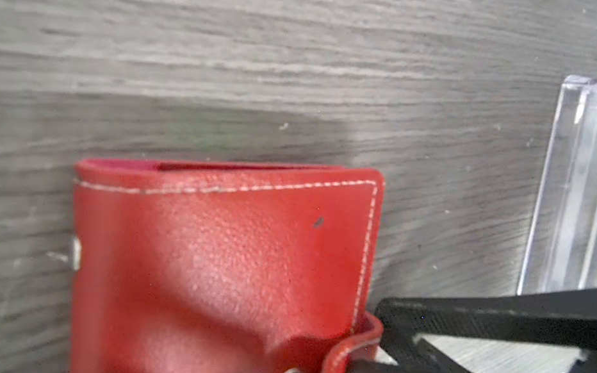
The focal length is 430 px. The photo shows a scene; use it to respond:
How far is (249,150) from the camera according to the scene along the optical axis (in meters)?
0.10

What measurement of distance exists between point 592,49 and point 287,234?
18.6 cm

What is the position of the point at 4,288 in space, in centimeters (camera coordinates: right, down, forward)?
(-5.5, 1.8, 7.4)

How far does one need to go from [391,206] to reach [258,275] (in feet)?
0.20

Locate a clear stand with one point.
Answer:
[590,194]

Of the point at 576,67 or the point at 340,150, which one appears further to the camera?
the point at 576,67

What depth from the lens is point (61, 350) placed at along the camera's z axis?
0.08 metres

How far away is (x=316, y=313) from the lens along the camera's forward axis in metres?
0.10

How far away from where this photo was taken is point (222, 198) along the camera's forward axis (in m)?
0.08

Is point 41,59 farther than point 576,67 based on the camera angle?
No

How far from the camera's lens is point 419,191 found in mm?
146

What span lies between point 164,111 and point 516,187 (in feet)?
0.50

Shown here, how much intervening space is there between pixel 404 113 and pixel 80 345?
105mm

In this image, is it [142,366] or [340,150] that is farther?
[340,150]

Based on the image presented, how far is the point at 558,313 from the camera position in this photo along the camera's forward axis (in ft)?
0.38

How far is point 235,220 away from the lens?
0.270 ft

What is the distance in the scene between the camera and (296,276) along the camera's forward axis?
0.10m

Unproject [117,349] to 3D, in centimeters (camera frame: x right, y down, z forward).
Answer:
(-3.3, 2.8, 7.4)
